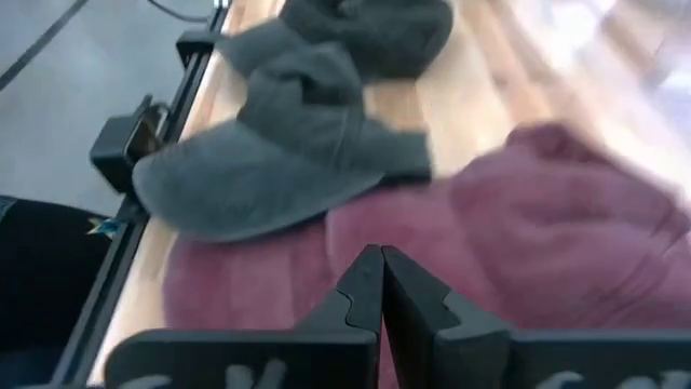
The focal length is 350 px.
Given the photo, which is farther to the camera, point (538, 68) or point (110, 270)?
point (538, 68)

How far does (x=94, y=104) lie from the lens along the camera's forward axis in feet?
5.309

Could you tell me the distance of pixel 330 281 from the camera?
0.185 m

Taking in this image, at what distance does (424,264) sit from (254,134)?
12.6cm

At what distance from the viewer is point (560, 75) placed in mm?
392

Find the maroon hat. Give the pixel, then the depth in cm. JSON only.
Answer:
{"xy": [561, 216], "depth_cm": 18.8}

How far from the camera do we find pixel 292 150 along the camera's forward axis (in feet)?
0.683

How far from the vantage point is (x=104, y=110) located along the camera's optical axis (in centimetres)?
159.2

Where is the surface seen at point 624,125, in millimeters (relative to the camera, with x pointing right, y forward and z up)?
(273, 341, 69)

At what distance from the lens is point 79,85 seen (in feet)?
5.592

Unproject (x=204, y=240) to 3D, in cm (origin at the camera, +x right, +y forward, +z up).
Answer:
(-7.8, 19.3, -2.4)

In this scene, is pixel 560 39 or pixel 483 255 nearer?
pixel 483 255

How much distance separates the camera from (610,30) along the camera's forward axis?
0.453 m

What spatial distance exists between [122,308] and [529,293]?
0.805ft

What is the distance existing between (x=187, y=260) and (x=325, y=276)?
83mm

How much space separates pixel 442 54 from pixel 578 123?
16.7cm

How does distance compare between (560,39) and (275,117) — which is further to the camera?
(560,39)

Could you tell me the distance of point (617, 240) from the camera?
17.7cm
